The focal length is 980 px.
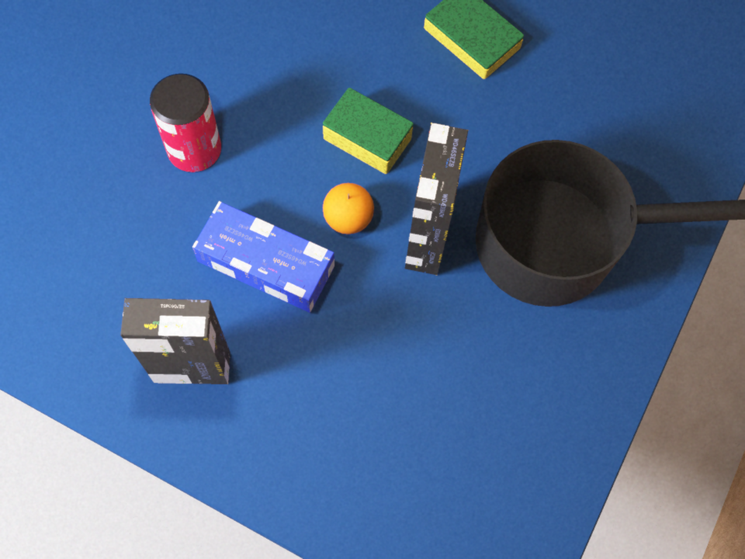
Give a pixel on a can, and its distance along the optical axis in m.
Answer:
[186,122], 1.082 m

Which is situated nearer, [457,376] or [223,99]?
[457,376]

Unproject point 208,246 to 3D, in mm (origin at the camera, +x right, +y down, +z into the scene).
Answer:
(-186, -37, 1110)

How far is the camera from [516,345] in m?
1.124

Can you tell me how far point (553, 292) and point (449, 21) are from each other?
1.275 ft

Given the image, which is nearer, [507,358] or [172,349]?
[172,349]

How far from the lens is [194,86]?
109.4 cm

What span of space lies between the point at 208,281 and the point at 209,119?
187mm

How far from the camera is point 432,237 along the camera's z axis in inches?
41.47

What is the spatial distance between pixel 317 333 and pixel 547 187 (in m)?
0.334

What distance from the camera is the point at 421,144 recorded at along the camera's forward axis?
1214mm

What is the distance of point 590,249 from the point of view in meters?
1.165

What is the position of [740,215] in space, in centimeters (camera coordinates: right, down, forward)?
(40.1, -7.0, 106.8)

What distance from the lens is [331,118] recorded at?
1.179 meters

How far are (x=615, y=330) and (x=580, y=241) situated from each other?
0.377 ft

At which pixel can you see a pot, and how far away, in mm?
(566,221), 1177 mm

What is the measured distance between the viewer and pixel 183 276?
1.144m

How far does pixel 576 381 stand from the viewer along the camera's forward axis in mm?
1111

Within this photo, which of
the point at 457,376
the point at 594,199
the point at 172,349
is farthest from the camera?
the point at 594,199
